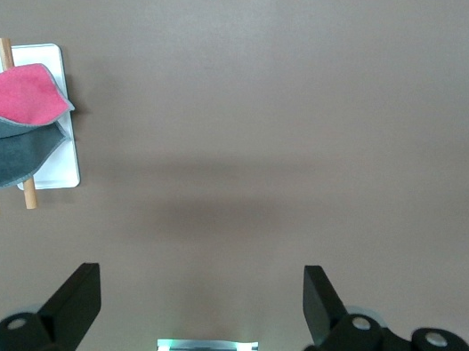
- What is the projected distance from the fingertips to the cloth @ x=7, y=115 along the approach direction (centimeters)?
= 29.8
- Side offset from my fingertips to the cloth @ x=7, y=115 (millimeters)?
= 280 left
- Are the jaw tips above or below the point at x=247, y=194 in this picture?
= below
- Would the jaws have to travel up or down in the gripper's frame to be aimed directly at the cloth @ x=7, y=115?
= up
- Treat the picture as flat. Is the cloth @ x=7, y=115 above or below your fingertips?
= above
